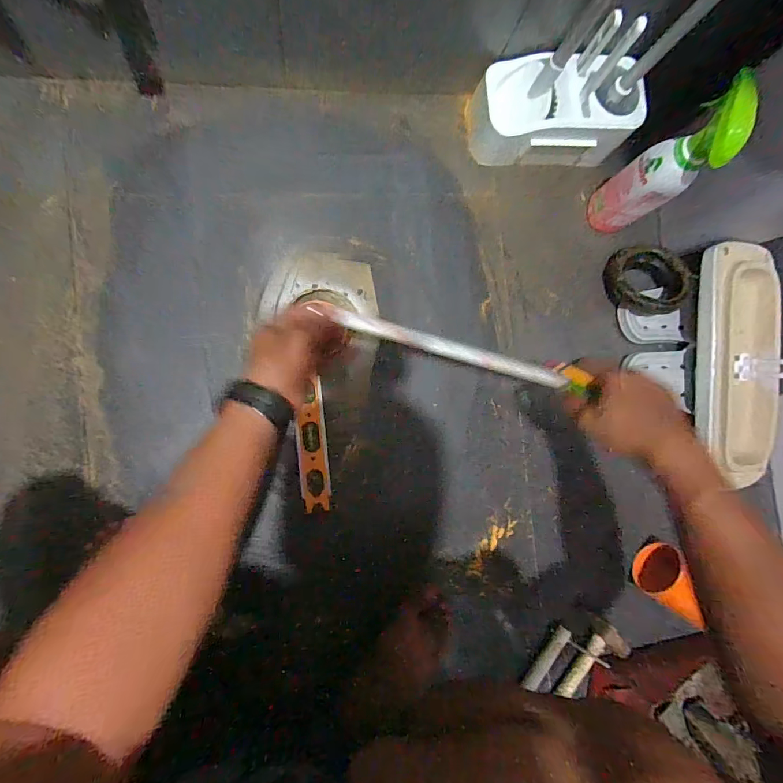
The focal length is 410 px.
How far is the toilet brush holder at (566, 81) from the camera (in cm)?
57.4
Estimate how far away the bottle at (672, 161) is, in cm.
55.2
